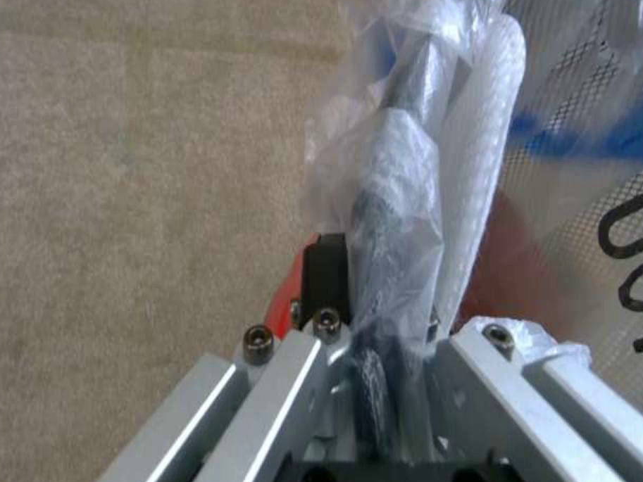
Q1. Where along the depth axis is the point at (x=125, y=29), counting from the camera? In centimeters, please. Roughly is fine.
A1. about 60 centimetres

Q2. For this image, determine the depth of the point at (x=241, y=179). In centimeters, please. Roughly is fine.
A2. about 55 centimetres

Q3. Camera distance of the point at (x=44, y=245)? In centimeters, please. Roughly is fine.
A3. about 42 centimetres

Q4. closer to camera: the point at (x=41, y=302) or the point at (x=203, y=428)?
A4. the point at (x=203, y=428)

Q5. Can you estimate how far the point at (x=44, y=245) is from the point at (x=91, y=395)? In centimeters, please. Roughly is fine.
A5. about 16 centimetres

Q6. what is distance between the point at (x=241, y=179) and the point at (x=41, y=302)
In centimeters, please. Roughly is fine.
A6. about 28 centimetres

